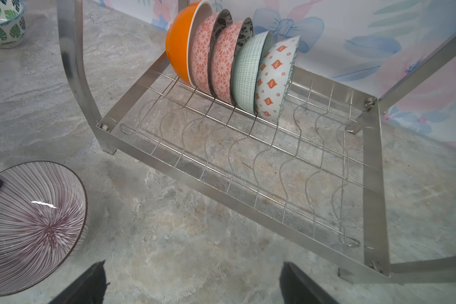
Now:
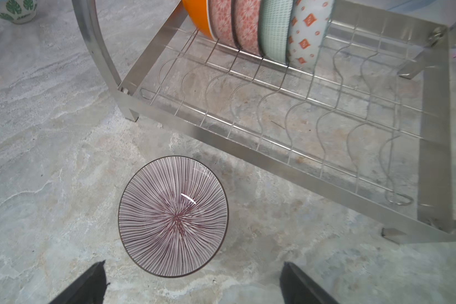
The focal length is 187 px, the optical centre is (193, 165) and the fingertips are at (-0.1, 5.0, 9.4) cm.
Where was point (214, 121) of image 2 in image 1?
[189, 159]
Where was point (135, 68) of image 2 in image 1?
[117, 106]
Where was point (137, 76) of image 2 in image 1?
[119, 111]
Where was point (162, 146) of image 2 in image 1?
[138, 180]
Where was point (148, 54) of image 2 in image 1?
[131, 93]
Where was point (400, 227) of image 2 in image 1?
[350, 269]
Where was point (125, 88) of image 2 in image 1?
[104, 124]
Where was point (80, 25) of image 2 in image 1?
[64, 62]
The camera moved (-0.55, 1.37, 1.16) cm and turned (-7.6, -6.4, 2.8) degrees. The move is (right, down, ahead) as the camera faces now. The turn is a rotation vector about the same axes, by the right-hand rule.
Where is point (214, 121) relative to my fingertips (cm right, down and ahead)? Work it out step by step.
In image 1: (189, 159)
Lens distortion: small, but non-square pixels can throw off triangulation
Depth by eye ≈ 29.5 cm
Right of the camera ≈ 3.3 cm
Down from the camera ≈ -6.6 cm
From the fingertips = (right, down, depth) − fingertips = (3.3, -6.6, 29.5) − (-0.1, 5.0, 9.4) = (3.4, -11.6, 20.1) cm
Would the fingertips close on that exact spot? no
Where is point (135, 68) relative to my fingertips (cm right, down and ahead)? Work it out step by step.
In image 1: (117, 106)
Lens distortion: small, but non-square pixels can throw off triangulation
Depth by eye ≈ 25.0 cm
Right of the camera ≈ -7.7 cm
Down from the camera ≈ -12.3 cm
From the fingertips = (right, down, depth) − fingertips = (-7.7, -12.3, 25.0) − (-0.1, 5.0, 9.4) = (-7.6, -17.3, 15.6) cm
Would the fingertips close on that exact spot? no
